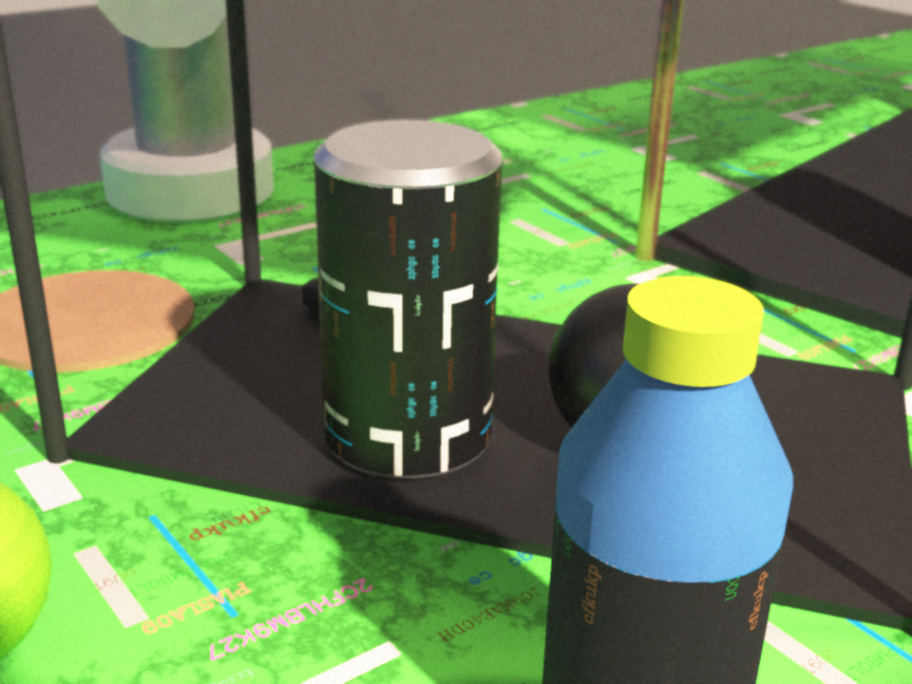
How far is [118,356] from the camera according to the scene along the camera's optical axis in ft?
1.687

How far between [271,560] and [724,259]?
32.6cm

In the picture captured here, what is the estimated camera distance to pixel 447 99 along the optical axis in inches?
139.63

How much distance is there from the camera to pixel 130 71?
66.0 centimetres

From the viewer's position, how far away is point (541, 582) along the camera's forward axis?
1.266 feet

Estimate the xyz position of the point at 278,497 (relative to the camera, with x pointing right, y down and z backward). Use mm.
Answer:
(-66, 58, -422)

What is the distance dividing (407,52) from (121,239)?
3.579 metres

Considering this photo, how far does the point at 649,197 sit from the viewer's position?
2.029 feet

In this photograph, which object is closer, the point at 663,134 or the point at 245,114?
the point at 245,114

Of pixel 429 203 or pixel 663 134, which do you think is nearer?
pixel 429 203

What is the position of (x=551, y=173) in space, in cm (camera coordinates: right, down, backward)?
(6.4, -11.3, -76.6)

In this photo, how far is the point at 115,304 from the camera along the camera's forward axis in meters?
0.562

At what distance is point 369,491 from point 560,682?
146 millimetres

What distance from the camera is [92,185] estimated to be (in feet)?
2.381

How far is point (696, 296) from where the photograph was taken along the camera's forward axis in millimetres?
260

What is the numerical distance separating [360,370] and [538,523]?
8.4cm

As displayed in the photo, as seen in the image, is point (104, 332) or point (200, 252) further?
point (200, 252)

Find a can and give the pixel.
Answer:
(408, 294)
